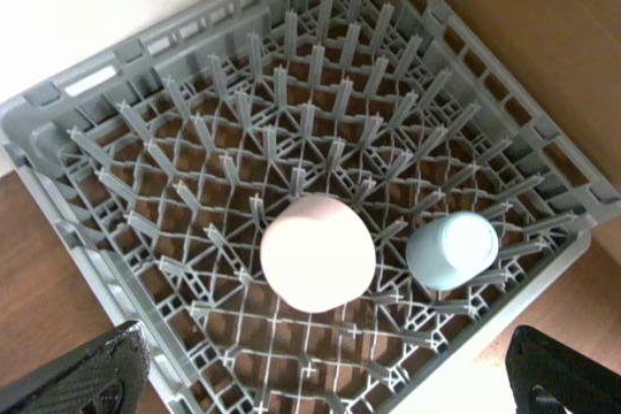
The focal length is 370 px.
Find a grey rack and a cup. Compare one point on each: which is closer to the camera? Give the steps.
Grey rack: at (273, 101), depth ≈ 49.2 cm
Cup: at (454, 243), depth ≈ 34.5 cm
Comparison: 34.5 < 49.2
Closer to the camera: cup
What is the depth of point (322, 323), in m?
0.43
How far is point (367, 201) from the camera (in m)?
0.47
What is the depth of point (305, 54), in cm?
50.8
